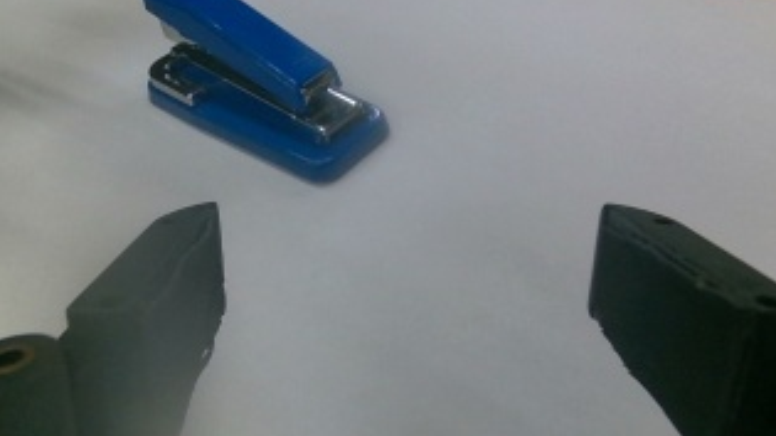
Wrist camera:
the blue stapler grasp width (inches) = 2.2
